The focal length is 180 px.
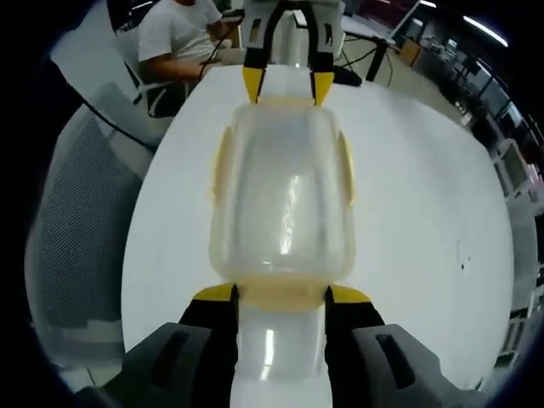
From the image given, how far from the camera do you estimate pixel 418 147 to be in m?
0.281

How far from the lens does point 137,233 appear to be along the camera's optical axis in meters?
0.200

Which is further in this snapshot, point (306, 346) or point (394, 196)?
point (394, 196)

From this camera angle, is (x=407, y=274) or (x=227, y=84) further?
(x=227, y=84)

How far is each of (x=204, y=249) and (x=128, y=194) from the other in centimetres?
17.5

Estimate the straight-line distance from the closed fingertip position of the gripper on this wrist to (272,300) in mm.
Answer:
24

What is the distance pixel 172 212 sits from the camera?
8.40 inches

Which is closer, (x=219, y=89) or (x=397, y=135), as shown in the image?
(x=397, y=135)

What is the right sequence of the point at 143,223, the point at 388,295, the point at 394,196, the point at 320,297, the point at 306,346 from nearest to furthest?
1. the point at 320,297
2. the point at 306,346
3. the point at 388,295
4. the point at 143,223
5. the point at 394,196

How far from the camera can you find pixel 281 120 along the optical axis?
0.187 m

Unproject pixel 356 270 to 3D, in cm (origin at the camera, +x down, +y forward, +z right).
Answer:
(7.7, 19.4, 9.4)

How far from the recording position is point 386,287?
0.185 m

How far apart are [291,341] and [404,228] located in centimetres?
21.3

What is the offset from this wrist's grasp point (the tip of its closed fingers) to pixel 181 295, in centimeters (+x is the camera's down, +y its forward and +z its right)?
(5.1, 4.8, -12.9)

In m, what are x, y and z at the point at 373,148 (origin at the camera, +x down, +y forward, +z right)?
(-0.100, 0.266, 0.162)

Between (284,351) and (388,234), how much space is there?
0.200 meters

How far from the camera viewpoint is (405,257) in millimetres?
199

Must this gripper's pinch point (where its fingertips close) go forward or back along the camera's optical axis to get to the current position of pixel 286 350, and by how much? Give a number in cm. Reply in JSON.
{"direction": "forward", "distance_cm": 3.0}

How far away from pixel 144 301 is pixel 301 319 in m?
0.204

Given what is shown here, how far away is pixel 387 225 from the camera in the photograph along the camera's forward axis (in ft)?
0.708

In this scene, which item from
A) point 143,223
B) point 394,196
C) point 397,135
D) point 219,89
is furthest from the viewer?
point 219,89

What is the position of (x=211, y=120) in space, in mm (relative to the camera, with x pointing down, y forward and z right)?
(-154, 278, -120)

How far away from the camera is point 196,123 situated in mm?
275

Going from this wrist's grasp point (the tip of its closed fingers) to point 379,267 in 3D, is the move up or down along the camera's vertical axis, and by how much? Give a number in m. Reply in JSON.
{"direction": "down", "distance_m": 0.022}

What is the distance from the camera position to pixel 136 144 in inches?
8.60

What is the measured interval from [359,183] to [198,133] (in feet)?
0.876

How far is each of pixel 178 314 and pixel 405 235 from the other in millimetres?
320
